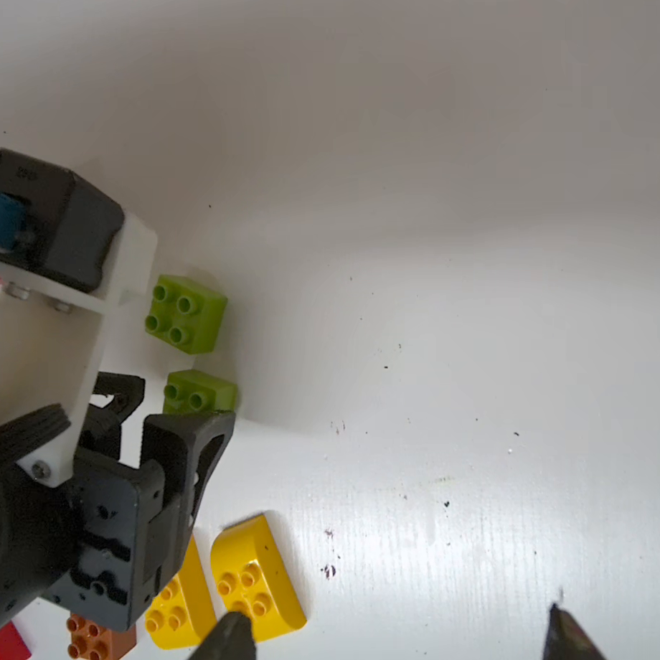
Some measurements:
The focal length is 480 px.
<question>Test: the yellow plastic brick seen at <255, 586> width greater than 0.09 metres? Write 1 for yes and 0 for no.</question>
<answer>0</answer>
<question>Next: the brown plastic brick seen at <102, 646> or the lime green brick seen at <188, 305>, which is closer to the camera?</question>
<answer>lime green brick</answer>
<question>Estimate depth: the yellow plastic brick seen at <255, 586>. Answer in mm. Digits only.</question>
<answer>264</answer>
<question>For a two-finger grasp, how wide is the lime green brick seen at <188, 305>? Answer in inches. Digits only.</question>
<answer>1.5</answer>
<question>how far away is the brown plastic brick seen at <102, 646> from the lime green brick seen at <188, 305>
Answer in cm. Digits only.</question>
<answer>20.7</answer>
